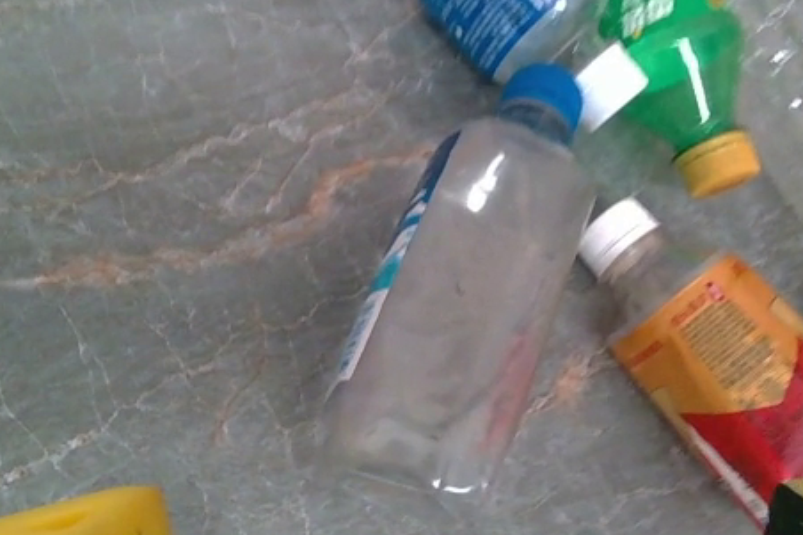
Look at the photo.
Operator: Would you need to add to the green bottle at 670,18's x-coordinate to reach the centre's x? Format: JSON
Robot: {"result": "no"}
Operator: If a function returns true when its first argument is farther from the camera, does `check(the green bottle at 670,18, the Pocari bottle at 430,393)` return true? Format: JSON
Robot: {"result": "yes"}
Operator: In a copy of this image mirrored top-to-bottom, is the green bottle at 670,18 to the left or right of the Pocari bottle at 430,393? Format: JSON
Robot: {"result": "right"}
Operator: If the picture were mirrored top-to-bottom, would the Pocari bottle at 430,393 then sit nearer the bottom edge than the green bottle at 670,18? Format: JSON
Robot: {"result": "no"}
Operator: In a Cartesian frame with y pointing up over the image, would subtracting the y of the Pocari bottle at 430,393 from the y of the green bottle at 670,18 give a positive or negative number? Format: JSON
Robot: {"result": "positive"}
